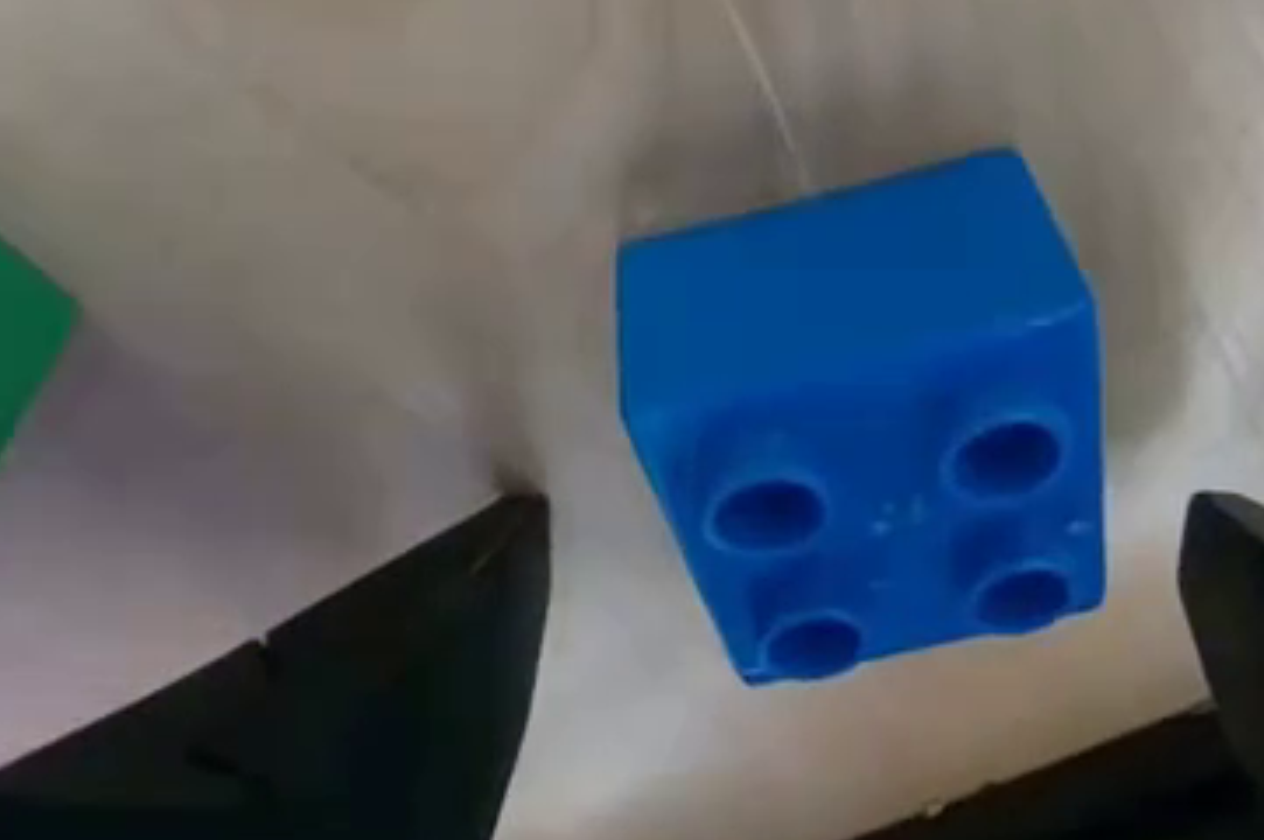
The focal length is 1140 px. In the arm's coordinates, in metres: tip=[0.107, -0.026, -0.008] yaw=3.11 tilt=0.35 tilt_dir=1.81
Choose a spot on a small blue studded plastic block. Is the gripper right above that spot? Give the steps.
Small blue studded plastic block: at (870, 411)
Spot straight below the gripper: (857, 536)
Error right in the picture ~ -0.003 m
Error up in the picture ~ 0.030 m
Picture right, in the arm's axes = (cos(yaw), sin(yaw)) = (cos(3.11), sin(3.11)) = (-1.000, 0.032)
Picture up, in the arm's axes = (-sin(yaw), cos(yaw)) = (-0.032, -1.000)
Move = error right * picture right + error up * picture up = -0.003 * (-1.000, 0.032) + 0.030 * (-0.032, -1.000) = (0.002, -0.030) m
Goal = tip + move = (0.107, -0.026) + (0.002, -0.030) = (0.109, -0.056) m
Length of the move = sqrt(0.002**2 + (-0.030)**2) = 0.030 m
Lined up (within 0.02 m)? 0.030 >= 0.02, so no
